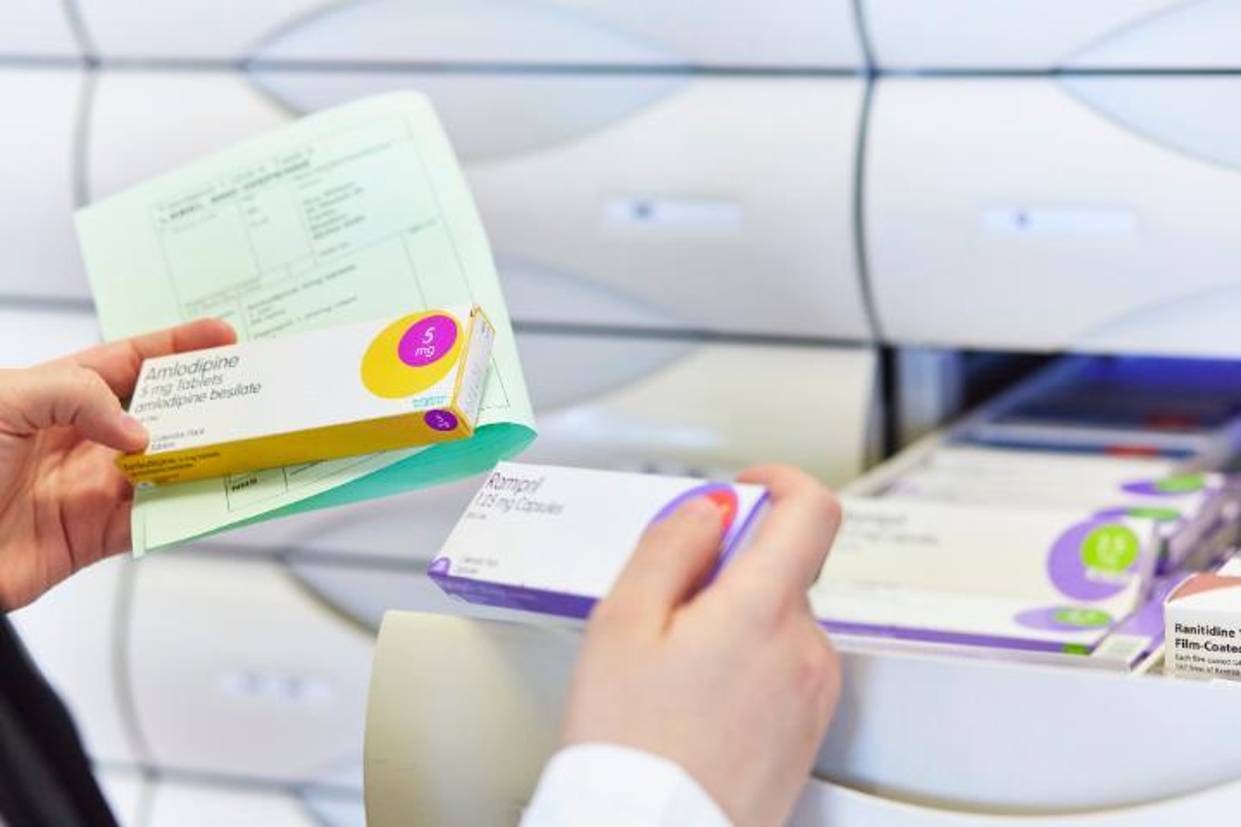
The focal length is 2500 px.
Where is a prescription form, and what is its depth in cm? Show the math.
Pixel: (300, 276)
Opposite edges: (155, 548), (414, 93)
Size in the image = sqrt((414 - 155)**2 + (548 - 93)**2) = 524 px
Physical size ~ 19.0 cm
Distance = focal length * physical size / size in the image = 2500 * 19.0 / 524 = 90.6 cm
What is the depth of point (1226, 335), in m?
1.038
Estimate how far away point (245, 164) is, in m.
0.926
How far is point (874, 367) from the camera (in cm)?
112.8
